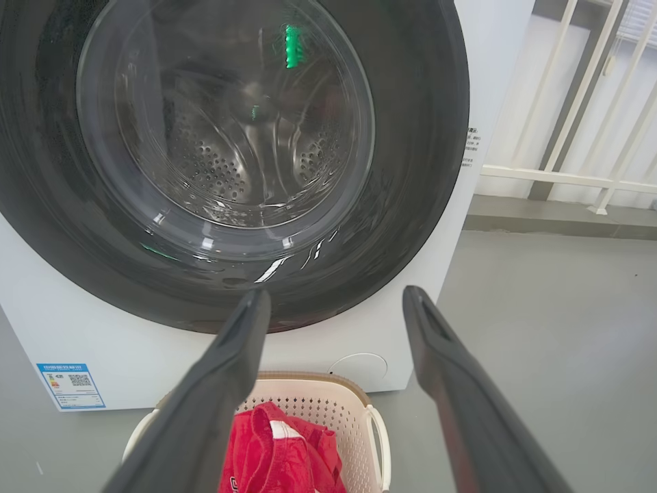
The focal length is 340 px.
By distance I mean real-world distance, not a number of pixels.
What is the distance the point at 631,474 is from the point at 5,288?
1075 mm

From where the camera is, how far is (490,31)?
1.035ft

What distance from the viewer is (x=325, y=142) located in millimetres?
400

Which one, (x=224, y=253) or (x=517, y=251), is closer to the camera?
(x=224, y=253)

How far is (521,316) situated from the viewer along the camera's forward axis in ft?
3.13

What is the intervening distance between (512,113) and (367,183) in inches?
47.97

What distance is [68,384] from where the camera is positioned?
19.49 inches

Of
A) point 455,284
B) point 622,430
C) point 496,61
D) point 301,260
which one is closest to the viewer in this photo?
point 496,61

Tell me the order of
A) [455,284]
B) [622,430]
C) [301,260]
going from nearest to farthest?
[301,260] → [622,430] → [455,284]

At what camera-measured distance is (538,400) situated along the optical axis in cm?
69.1

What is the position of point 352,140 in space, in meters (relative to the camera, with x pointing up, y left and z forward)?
(0.123, -0.029, 0.389)

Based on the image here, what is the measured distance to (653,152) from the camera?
1.33m

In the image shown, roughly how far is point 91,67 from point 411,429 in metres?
0.68

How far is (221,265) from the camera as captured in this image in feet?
1.47

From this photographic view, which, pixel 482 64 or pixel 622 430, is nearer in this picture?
pixel 482 64

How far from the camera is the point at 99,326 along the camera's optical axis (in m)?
0.45

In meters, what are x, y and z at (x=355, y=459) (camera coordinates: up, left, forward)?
(-0.331, -0.042, 0.491)

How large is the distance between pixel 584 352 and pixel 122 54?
1.16m

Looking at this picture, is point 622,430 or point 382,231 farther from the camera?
point 622,430

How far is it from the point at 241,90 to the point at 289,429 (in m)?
0.42

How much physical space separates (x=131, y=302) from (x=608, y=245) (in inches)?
76.62

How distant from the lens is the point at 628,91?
4.000 feet

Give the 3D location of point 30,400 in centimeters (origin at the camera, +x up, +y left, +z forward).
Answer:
(-25.5, 49.3, 53.8)
